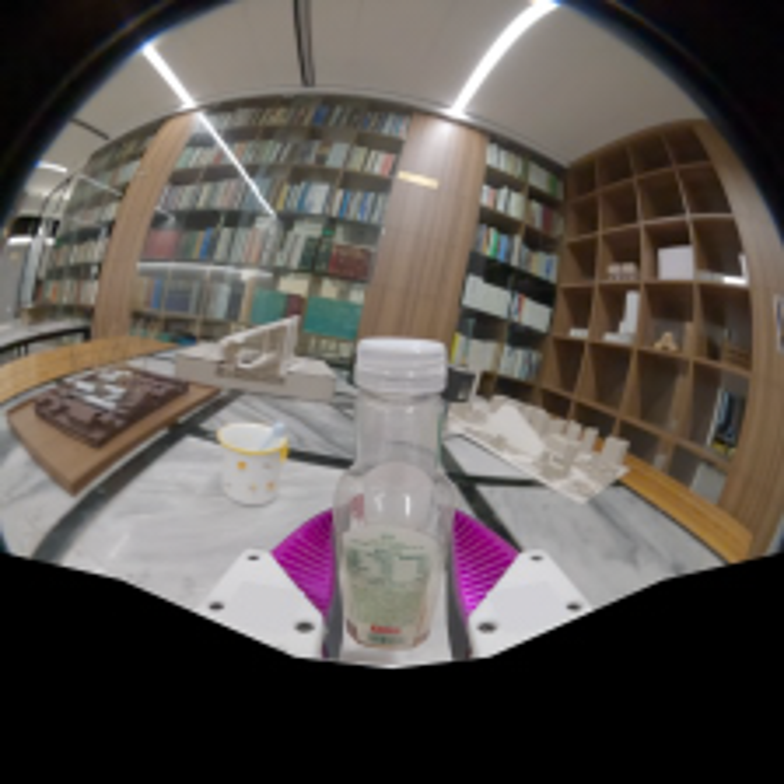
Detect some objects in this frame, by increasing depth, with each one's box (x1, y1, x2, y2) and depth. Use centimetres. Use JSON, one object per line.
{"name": "white cup", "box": [217, 424, 290, 504], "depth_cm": 35.5}
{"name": "white architectural model", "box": [448, 396, 626, 504], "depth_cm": 71.5}
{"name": "white architectural model", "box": [175, 315, 336, 402], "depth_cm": 93.0}
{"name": "white architectural model", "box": [602, 290, 640, 343], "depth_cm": 156.5}
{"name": "wooden bookshelf", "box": [116, 94, 413, 360], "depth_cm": 205.1}
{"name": "wooden bookshelf", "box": [452, 136, 581, 406], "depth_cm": 245.7}

